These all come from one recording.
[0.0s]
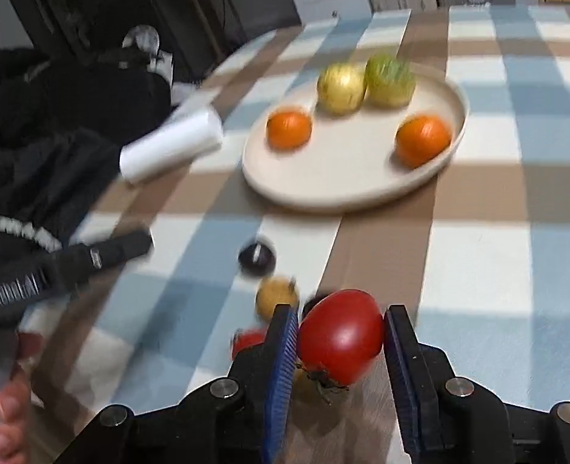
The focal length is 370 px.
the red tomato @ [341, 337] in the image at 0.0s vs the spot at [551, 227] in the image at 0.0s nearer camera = red tomato @ [341, 337] in the image at 0.0s
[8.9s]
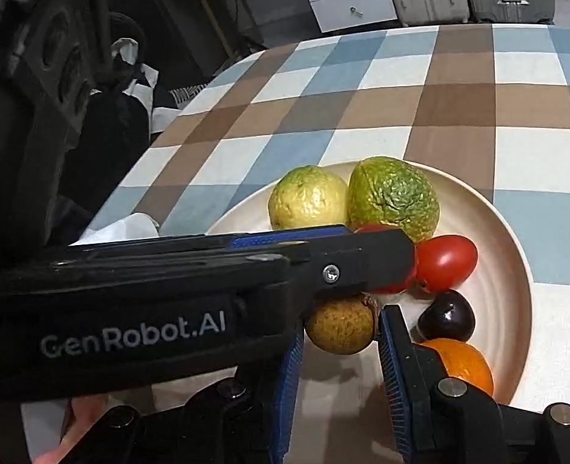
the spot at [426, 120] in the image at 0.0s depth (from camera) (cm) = 23.8
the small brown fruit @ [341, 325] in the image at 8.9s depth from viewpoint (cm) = 11.7
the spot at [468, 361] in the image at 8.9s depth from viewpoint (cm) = 11.1
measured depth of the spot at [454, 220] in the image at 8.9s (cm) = 17.6
